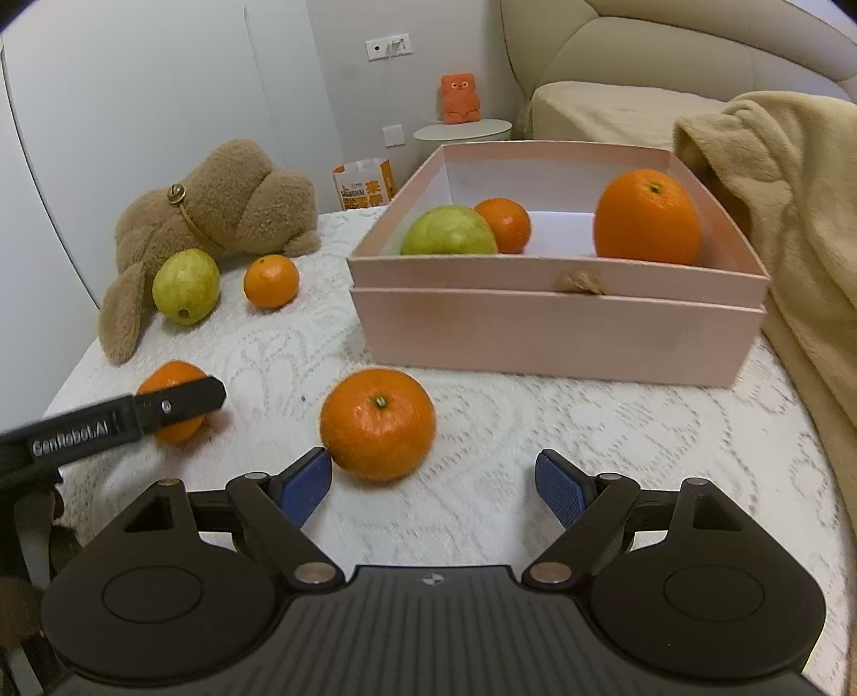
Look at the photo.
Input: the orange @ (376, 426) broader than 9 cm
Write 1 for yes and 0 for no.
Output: 0
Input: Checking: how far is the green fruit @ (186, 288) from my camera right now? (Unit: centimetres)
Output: 26.2
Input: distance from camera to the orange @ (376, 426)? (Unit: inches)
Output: 5.8
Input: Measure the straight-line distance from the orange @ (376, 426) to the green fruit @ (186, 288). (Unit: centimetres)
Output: 22.0
